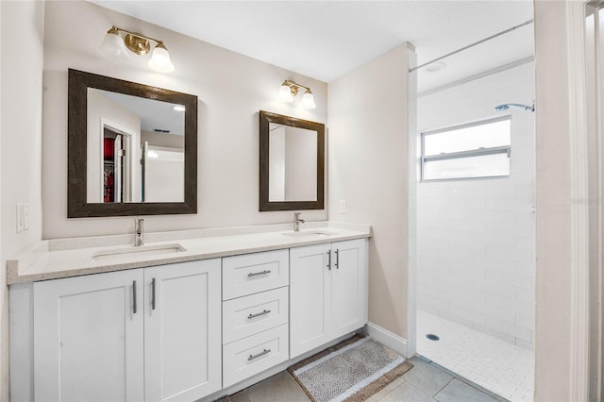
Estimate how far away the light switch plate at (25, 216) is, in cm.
124.3
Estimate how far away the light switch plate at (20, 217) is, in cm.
116.9
